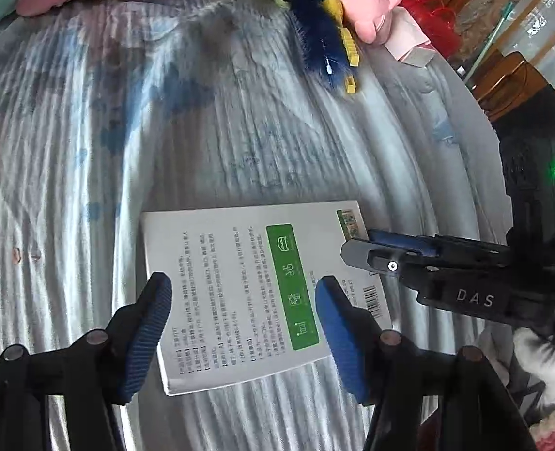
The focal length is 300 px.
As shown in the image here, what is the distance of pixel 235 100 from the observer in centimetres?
23.8

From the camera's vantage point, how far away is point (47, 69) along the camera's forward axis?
171 mm

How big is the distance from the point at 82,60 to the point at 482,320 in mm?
473

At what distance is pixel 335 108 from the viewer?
0.291 m

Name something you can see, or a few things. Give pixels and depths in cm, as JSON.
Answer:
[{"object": "striped bed sheet", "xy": [48, 166], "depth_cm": 15.2}]

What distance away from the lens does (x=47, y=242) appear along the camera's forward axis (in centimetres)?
13.8

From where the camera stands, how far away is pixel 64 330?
0.127m

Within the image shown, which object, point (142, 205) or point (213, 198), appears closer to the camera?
point (142, 205)

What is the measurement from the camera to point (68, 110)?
0.170 metres

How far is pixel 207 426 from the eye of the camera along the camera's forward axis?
0.464 ft

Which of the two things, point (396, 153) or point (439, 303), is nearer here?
point (439, 303)

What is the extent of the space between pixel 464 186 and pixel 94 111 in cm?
41.0

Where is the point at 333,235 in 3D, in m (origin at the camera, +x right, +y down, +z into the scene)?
(0.041, 0.008, 0.211)

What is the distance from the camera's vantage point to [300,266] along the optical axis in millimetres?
191

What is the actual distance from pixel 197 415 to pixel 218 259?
0.096 meters

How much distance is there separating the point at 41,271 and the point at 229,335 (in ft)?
0.386

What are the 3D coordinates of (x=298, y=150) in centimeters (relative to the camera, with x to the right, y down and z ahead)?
(1.8, -6.3, 24.6)

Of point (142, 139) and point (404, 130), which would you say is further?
point (404, 130)
